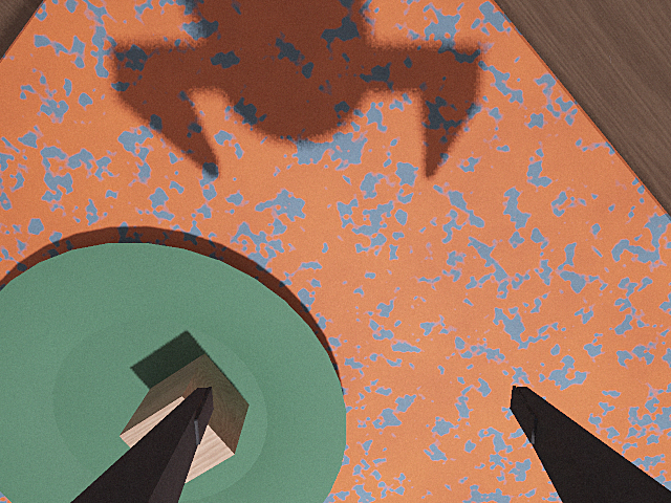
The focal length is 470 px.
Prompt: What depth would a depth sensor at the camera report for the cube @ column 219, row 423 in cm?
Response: approximately 26 cm

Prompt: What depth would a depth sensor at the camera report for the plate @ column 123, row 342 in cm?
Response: approximately 29 cm

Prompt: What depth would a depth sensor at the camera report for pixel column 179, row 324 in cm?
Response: approximately 28 cm

